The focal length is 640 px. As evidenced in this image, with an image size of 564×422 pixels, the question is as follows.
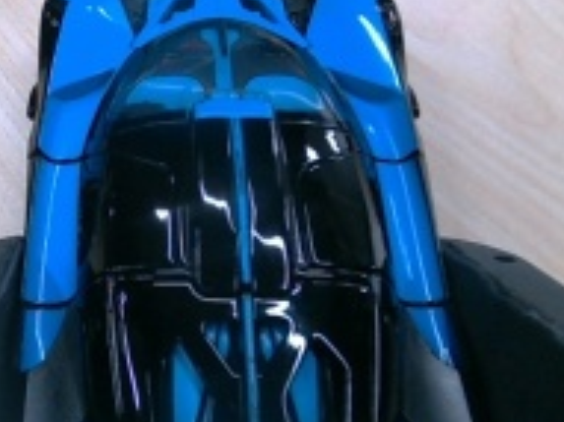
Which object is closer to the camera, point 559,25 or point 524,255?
point 524,255

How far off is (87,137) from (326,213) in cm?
3.3

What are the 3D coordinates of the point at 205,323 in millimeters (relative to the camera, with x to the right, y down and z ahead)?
(-9, 12, 70)

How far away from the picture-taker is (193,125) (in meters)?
0.080

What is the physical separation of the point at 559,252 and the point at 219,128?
0.081m

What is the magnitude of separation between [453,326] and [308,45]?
0.144 ft

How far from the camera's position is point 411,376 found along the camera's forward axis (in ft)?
0.252

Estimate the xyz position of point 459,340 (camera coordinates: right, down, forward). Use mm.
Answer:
(21, 16, 83)

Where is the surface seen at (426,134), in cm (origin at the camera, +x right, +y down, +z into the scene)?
(2.9, -1.6, 14.2)

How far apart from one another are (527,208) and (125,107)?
87 mm

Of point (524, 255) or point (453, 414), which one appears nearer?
point (453, 414)

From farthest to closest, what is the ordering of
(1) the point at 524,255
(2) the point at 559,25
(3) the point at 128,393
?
(2) the point at 559,25 → (1) the point at 524,255 → (3) the point at 128,393

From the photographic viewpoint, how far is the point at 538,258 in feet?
0.428

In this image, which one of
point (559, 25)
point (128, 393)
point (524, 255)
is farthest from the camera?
point (559, 25)

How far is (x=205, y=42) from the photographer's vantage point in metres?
0.090

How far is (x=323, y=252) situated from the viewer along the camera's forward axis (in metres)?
0.077

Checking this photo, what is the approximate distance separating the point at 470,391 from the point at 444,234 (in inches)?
2.09

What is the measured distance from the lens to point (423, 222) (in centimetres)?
8.6

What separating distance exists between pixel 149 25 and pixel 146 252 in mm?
38

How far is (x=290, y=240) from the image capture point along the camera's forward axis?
7.6 cm

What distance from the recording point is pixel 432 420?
0.244 ft

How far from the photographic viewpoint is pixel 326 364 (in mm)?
72
